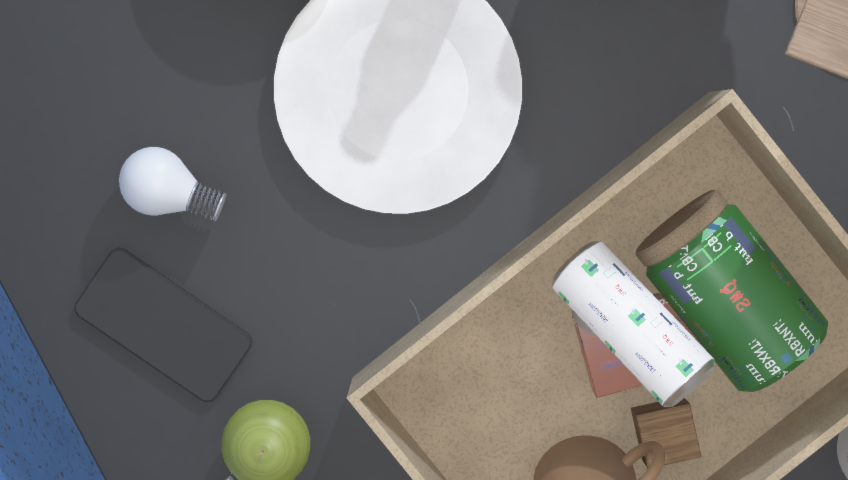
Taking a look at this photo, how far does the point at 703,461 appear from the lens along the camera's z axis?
61.10 inches

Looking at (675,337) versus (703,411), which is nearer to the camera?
(675,337)

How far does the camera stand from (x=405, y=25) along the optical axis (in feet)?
5.017

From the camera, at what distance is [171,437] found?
5.101ft

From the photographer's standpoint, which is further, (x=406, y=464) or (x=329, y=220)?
(x=329, y=220)

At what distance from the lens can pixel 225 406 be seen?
1.553 metres

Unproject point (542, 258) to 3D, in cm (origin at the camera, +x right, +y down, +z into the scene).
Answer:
(9.9, 1.5, 154.2)

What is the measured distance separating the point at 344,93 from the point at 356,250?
131 millimetres

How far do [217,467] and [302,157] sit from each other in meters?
0.272

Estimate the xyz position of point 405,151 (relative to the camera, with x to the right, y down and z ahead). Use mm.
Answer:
(-15, -73, 1536)

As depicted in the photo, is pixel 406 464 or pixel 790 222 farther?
pixel 790 222

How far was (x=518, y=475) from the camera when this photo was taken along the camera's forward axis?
1553 mm

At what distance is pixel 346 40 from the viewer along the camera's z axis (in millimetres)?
1530

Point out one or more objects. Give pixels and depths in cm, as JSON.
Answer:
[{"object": "plate", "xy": [398, 98], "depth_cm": 153.3}, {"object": "block", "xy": [667, 430], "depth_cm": 150.5}]

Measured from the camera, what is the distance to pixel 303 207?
5.061 feet

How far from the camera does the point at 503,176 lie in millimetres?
1541

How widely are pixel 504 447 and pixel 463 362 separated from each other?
80 millimetres

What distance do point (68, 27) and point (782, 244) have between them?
62.0cm
